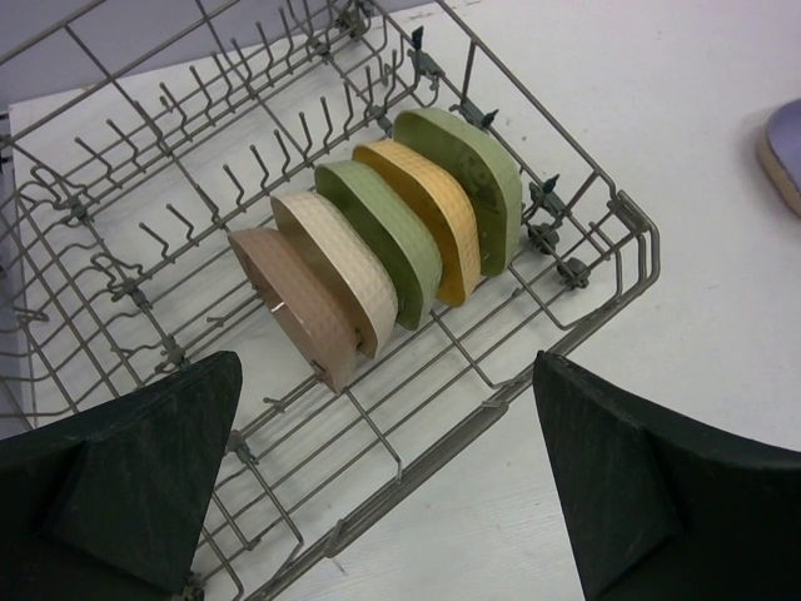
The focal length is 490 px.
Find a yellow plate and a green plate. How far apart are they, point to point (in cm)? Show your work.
Yellow plate: pixel (423, 184), depth ≈ 33.9 cm
Green plate: pixel (388, 226), depth ≈ 33.3 cm
Gap across the image ≈ 3.8 cm
Depth gap = 33.9 - 33.3 = 0.6 cm
Total distance = √(gap across the image² + depth gap²) = √(3.8² + 0.6²) = 3.8 cm
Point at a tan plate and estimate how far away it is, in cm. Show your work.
Pixel: (316, 322)
Opposite edges: (244, 230), (353, 371)
Size in the image = √((353 - 244)² + (371 - 230)²) = 178 px
True size ≈ 12.8 cm
Depth = focal length · true size / size in the image = 490 · 12.8 / 178 = 35.2 cm
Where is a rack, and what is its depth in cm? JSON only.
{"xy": [140, 168], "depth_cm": 51.4}
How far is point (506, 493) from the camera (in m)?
0.453
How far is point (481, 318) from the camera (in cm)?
48.6
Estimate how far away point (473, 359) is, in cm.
47.1
